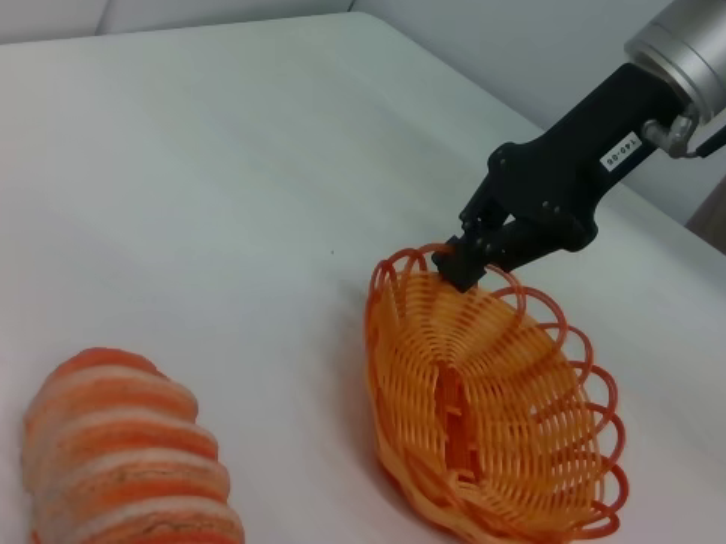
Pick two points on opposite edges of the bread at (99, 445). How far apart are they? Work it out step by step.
Actual size ≈ 6.4 cm
Edges: (21, 445), (217, 445)
Size in pixels = 217 − 21 = 196 px
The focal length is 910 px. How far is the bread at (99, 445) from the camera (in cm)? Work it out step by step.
Distance from the camera = focal length × actual size ÷ size in pixels = 910 × 6.4 ÷ 196 = 29.7 cm
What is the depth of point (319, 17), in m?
0.831
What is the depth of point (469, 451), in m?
0.404
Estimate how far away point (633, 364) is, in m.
0.565
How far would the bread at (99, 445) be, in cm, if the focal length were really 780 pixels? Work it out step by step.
Distance from the camera = focal length × actual size ÷ size in pixels = 780 × 6.4 ÷ 196 = 25.5 cm
